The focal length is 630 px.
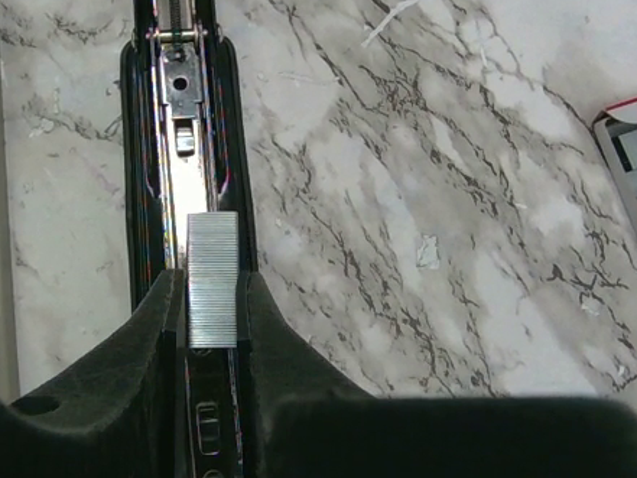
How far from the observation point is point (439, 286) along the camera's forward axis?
20.9 cm

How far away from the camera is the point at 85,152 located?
194mm

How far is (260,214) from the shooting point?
201mm

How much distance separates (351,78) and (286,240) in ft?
0.192

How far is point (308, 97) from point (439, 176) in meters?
0.051

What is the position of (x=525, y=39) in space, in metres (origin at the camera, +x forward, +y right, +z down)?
(0.221, 0.070, -0.068)

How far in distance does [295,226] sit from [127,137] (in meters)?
0.060

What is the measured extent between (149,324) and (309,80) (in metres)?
0.125

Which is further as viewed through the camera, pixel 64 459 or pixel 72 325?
pixel 72 325

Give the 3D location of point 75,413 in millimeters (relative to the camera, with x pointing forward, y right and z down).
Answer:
(67, -26, 19)

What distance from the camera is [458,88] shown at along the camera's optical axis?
21.5 centimetres

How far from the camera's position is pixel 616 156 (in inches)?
8.46

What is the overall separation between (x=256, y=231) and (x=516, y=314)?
8.8cm

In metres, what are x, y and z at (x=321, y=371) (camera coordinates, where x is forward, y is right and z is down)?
(0.088, 0.000, 0.018)

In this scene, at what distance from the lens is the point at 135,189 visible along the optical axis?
0.179 m

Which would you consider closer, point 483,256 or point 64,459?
point 64,459

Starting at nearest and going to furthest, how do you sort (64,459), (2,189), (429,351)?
(64,459), (2,189), (429,351)

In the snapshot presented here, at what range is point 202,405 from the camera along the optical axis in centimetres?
16.2

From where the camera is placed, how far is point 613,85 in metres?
0.224

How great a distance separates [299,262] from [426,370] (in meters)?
0.053

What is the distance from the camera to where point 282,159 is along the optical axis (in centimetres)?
20.4

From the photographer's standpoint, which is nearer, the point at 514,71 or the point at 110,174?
the point at 110,174

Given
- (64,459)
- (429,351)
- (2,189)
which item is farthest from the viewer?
(429,351)
